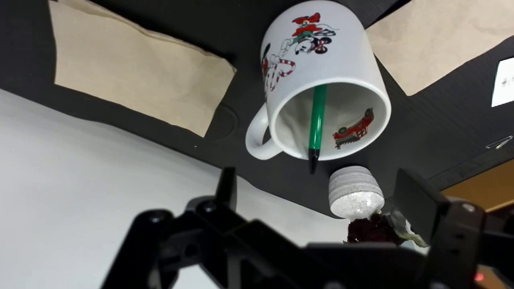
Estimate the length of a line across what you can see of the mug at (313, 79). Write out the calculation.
Actual span: about 8.4 cm
Endpoints: (264, 79), (382, 81)
Span in pixels = sqrt((382 - 264)^2 + (81 - 79)^2) = 118 px
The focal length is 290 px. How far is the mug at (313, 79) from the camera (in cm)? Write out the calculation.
Distance = focal length * actual span / span in pixels = 290 * 8.4 / 118 = 20.6 cm
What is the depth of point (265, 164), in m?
0.41
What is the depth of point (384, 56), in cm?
29.3
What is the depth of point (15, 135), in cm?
39.0
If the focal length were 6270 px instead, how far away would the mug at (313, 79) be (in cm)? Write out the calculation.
Distance = focal length * actual span / span in pixels = 6270 * 8.4 / 118 = 446.3 cm
